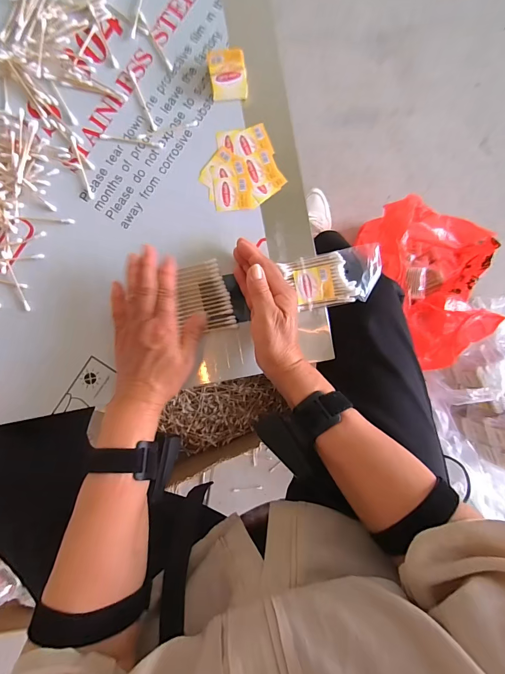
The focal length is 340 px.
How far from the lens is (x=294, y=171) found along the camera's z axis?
41.1 centimetres

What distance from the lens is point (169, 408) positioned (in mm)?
820

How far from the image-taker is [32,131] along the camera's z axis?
391 mm

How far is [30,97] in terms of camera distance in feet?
1.289

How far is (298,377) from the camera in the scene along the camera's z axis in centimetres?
33.1

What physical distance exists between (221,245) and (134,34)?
0.267 metres

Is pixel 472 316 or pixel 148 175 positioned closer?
pixel 148 175

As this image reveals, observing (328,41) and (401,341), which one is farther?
(328,41)

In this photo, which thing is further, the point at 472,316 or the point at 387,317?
the point at 472,316

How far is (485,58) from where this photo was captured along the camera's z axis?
86.6 cm

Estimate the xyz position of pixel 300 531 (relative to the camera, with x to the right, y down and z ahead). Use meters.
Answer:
(0.044, 0.178, 0.310)

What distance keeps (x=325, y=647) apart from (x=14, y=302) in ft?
1.434

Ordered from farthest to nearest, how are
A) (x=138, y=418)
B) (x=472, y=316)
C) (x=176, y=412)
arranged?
(x=176, y=412), (x=472, y=316), (x=138, y=418)

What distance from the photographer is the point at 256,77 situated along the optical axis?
0.406 m

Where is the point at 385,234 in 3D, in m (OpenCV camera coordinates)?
(0.264, -0.203, 0.673)

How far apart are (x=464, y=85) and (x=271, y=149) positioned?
0.812 meters

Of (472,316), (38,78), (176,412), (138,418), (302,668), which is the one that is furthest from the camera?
(176,412)

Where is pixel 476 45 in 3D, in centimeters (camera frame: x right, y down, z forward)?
(57.4, -74.4, 86.7)

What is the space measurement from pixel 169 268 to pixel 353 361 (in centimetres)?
23.6

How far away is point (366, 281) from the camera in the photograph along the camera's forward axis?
15.74 inches

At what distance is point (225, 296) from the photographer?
407mm

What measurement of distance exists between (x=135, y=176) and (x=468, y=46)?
994mm

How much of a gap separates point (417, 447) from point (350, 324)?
0.155 m
